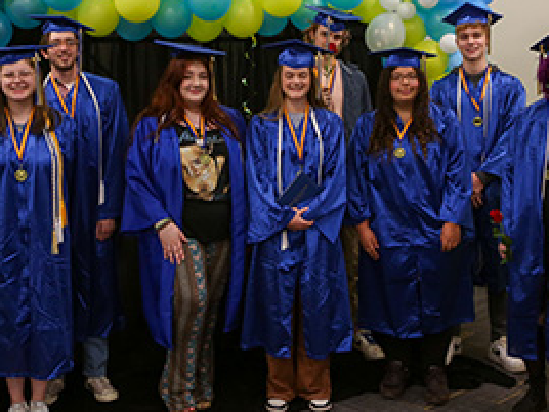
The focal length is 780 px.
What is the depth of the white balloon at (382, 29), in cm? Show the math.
Endpoints: (364, 32), (405, 32)
Real size ≈ 23.4 cm
Size in pixels = 405 - 364 = 41 px
Depth = focal length * real size / size in pixels = 780 * 23.4 / 41 = 445.2 cm
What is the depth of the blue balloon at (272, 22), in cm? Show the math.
Endpoints: (263, 17), (287, 24)
Real size ≈ 14.2 cm
Size in pixels = sqrt((287 - 263)^2 + (24 - 17)^2) = 25 px
Depth = focal length * real size / size in pixels = 780 * 14.2 / 25 = 443.0 cm
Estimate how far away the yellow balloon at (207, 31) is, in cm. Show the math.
Endpoints: (187, 29), (223, 29)
Real size ≈ 19.9 cm
Size in pixels = 223 - 187 = 36 px
Depth = focal length * real size / size in pixels = 780 * 19.9 / 36 = 431.2 cm
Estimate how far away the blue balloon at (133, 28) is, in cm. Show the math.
Endpoints: (116, 28), (151, 33)
Real size ≈ 19.4 cm
Size in pixels = sqrt((151 - 116)^2 + (33 - 28)^2) = 35 px
Depth = focal length * real size / size in pixels = 780 * 19.4 / 35 = 432.3 cm
